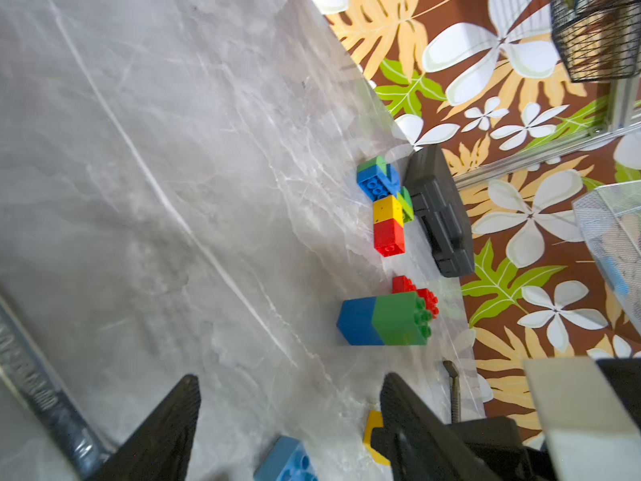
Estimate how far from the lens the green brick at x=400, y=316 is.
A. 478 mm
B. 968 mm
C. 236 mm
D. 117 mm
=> C
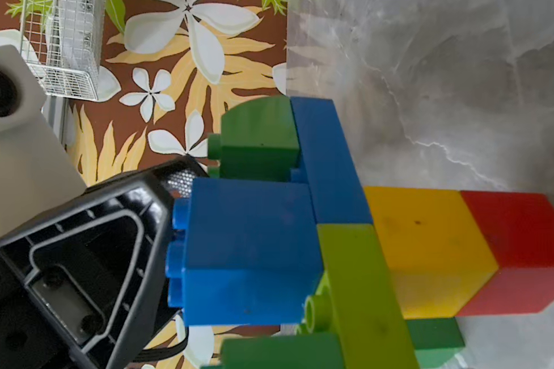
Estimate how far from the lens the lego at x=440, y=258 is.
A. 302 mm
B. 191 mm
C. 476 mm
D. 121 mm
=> D
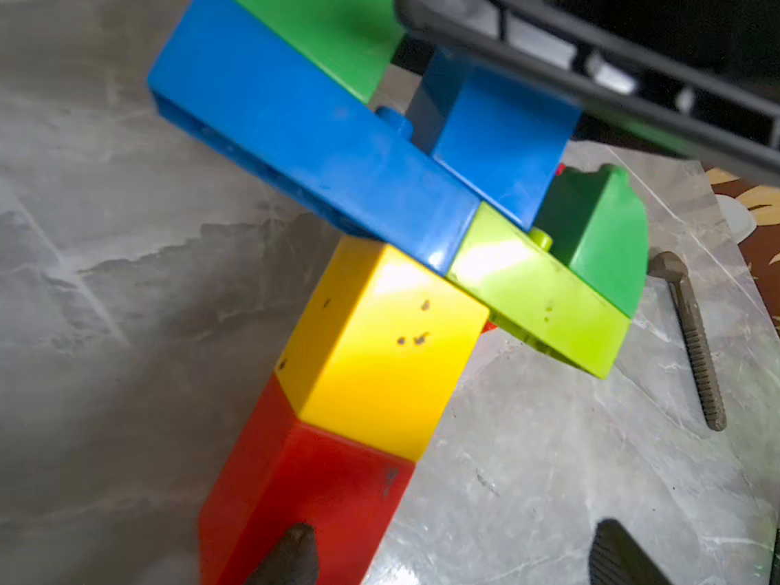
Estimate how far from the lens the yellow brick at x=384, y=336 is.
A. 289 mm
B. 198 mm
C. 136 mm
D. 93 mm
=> D
